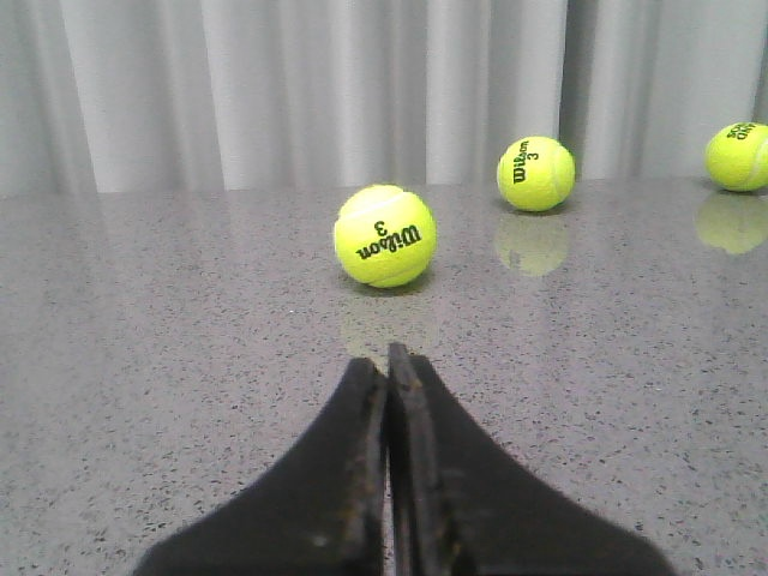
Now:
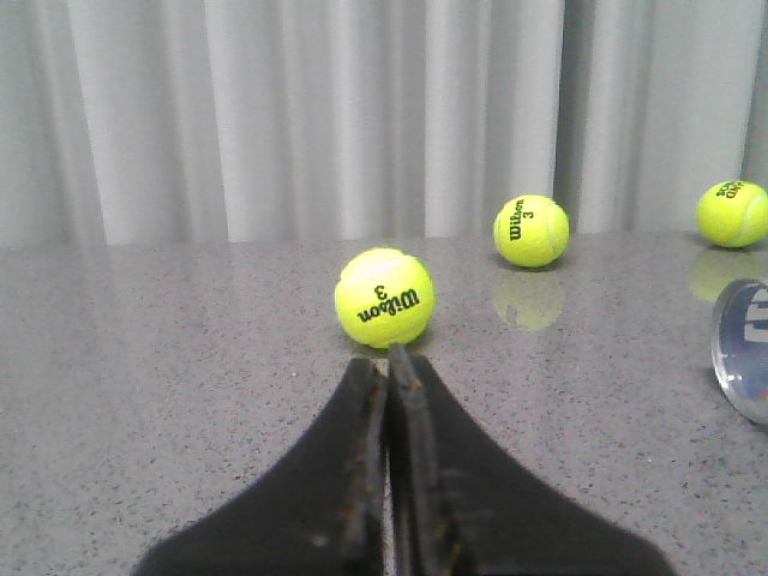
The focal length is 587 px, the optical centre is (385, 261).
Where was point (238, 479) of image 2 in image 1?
[235, 408]
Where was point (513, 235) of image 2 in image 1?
[516, 178]
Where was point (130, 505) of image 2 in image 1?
[124, 434]
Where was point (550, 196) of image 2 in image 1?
[555, 138]
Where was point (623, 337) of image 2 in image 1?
[630, 275]
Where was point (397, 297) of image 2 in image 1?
[398, 233]
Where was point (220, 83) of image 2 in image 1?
[212, 21]
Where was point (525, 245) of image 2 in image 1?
[529, 187]
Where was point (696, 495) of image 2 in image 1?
[708, 421]
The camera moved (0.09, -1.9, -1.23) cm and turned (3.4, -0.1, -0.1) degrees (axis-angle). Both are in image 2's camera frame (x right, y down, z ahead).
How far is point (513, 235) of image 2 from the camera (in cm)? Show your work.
Same point in image 1: (516, 178)
Lens distortion: small
With the camera's turn undone = (516, 178) rotated by (-3.4, 0.1, 0.1) degrees = (516, 213)
Parallax in y = 213 - 235 = -22 px
Pixels from centre = 213 - 261 = -48 px
Depth = (focal length · move down - pixels from centre · move ahead) / parallax = (587 · (-1.9) - (-48) · (-1.23)) / (-22) = (-1115.3 - 59.04) / (-22) = -1174.34 / (-22) = 53.4 cm
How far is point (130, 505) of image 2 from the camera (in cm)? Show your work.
Same point in image 1: (124, 434)
Lens distortion: small
With the camera's turn undone = (124, 434) rotated by (-3.4, 0.1, 0.1) degrees = (120, 472)
Parallax in y = 472 - 505 = -33 px
Pixels from centre = 472 - 261 = 211 px
Depth = (focal length · move down - pixels from centre · move ahead) / parallax = (587 · (-1.9) - 211 · (-1.23)) / (-33) = (-1115.3 - (-259.53)) / (-33) = -855.77 / (-33) = 25.9 cm
